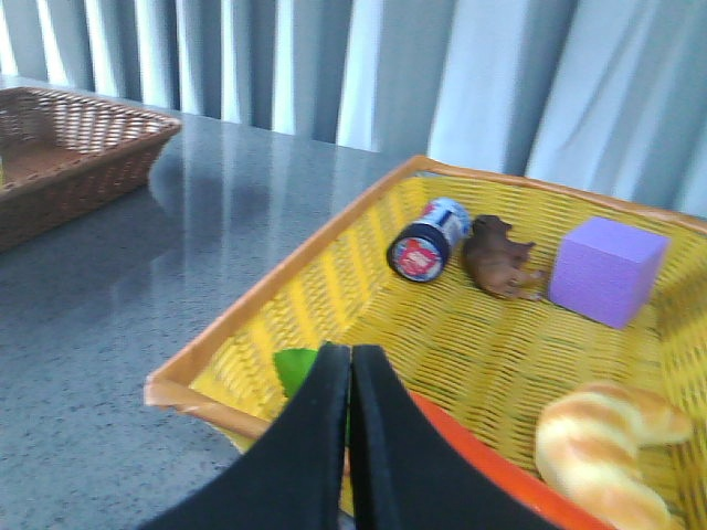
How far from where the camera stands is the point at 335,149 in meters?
0.745

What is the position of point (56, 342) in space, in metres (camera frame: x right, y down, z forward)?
(-0.197, 0.061, 0.369)

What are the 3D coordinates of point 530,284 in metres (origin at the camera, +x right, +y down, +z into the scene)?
(0.149, 0.026, 0.449)

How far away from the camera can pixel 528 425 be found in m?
0.327

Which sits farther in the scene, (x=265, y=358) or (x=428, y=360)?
(x=428, y=360)

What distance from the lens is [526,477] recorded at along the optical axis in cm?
23.9

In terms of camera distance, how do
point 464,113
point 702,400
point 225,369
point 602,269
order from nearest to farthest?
point 225,369 < point 702,400 < point 602,269 < point 464,113

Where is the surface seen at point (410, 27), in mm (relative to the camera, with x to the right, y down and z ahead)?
(76, -282, 685)

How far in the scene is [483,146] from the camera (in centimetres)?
69.1

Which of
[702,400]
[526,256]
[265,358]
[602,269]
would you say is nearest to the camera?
[265,358]

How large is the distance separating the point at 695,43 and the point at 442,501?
0.673 metres

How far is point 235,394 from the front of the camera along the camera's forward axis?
0.907ft

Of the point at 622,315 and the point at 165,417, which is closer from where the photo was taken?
the point at 165,417

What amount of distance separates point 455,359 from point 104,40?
788mm

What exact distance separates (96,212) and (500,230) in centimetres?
38.1

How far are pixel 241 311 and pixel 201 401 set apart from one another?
6.6 centimetres

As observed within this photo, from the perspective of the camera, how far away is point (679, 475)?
11.83 inches

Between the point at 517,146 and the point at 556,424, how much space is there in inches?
18.68

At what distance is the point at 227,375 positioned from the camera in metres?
0.273

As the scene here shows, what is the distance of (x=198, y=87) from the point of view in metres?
0.828

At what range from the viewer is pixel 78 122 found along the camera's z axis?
0.636m

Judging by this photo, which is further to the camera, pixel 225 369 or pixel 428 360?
pixel 428 360

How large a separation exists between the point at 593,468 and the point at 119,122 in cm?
57.2
